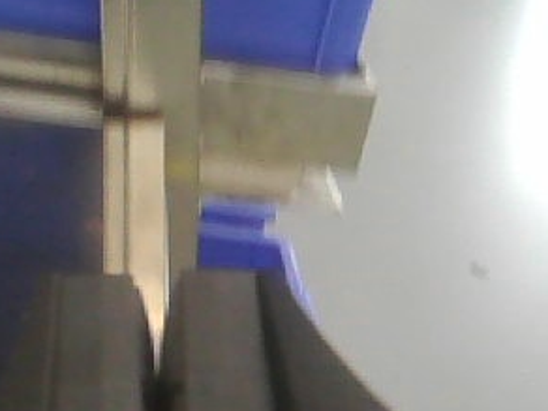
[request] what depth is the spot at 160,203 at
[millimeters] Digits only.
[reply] 563
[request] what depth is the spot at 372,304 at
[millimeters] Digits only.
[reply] 1914
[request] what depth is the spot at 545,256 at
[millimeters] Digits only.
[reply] 2126
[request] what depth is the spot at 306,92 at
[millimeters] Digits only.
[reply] 651
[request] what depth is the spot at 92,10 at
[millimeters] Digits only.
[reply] 628
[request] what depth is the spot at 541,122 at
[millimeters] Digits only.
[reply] 2717
